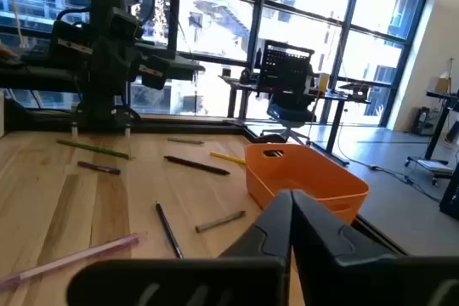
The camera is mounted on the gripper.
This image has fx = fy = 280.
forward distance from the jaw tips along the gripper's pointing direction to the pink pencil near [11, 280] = 10.2 cm
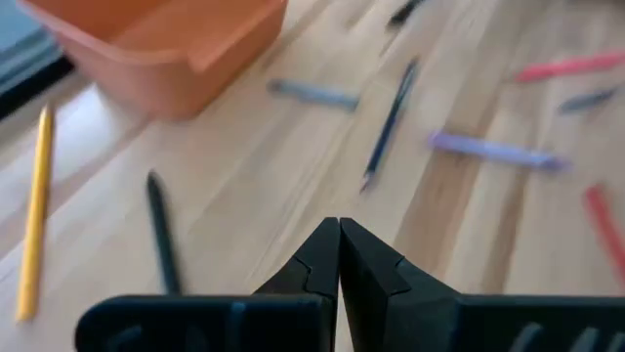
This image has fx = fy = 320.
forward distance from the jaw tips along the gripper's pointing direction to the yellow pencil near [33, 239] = 8.7 cm
